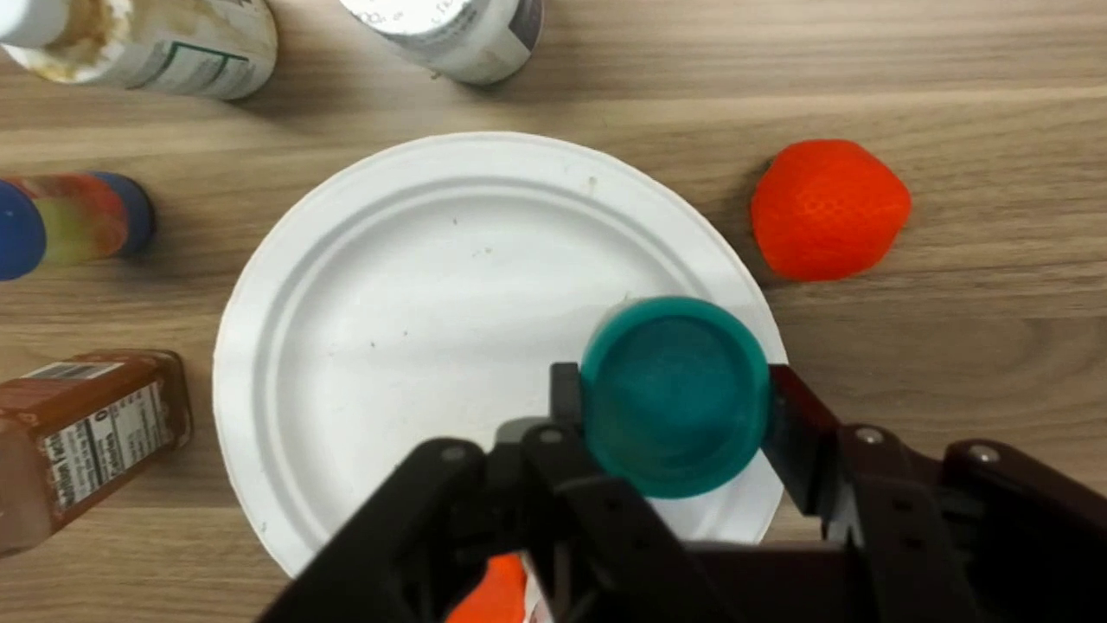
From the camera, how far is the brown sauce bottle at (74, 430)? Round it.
About 21 cm from the camera.
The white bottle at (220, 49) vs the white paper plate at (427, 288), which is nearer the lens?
It looks like the white bottle is nearer.
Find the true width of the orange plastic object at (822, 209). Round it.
4 cm wide.
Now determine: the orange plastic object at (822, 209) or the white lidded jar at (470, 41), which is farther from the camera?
The orange plastic object, it's more distant.
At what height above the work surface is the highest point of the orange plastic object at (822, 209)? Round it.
Its top is 5 cm up.
